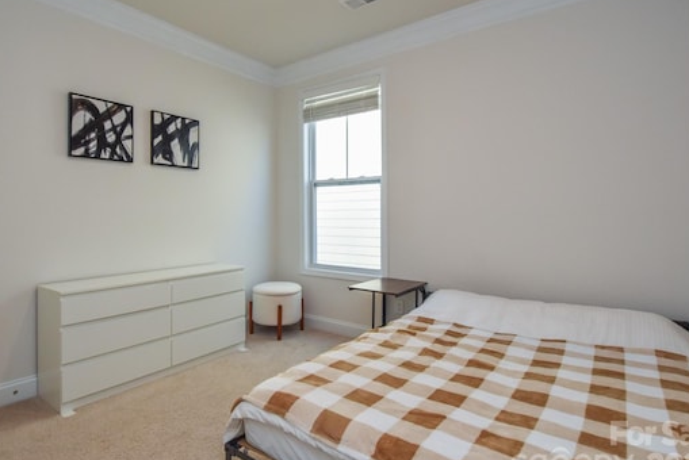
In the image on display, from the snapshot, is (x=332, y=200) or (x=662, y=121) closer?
(x=662, y=121)

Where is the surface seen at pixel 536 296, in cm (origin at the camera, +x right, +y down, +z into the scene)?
(132, 46, 283)

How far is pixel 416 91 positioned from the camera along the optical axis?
3.27 meters

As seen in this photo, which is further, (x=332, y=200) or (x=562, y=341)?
(x=332, y=200)

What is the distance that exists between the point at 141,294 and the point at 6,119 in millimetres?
1359

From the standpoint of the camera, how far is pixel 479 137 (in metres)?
3.01

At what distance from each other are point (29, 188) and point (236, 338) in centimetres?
186

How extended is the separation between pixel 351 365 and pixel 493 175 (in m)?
1.90

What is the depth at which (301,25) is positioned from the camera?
3.11 meters

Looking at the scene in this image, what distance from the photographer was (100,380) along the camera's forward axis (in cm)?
239

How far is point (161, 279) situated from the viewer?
2.70 meters

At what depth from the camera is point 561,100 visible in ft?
8.88

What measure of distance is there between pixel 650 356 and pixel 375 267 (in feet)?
6.74

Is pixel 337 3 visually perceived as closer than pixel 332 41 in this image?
Yes

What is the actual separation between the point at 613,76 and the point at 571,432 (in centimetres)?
226

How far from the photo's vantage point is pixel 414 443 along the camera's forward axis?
1198mm

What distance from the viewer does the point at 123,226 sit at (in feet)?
9.37

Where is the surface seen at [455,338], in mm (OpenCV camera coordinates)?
(596, 588, 2210)

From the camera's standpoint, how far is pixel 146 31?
9.53 ft

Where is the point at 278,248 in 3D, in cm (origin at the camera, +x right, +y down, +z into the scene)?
(-73, 19, 424)

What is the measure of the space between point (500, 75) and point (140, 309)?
305 cm

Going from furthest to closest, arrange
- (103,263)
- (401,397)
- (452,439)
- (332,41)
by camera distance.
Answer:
1. (332,41)
2. (103,263)
3. (401,397)
4. (452,439)

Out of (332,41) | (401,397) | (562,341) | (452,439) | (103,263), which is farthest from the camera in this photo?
(332,41)
